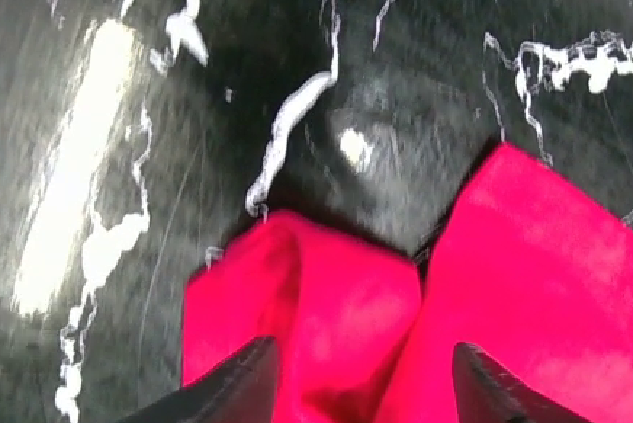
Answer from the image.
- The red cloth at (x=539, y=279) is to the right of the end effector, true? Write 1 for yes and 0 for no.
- 1
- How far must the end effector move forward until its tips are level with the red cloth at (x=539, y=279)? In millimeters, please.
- 59 mm
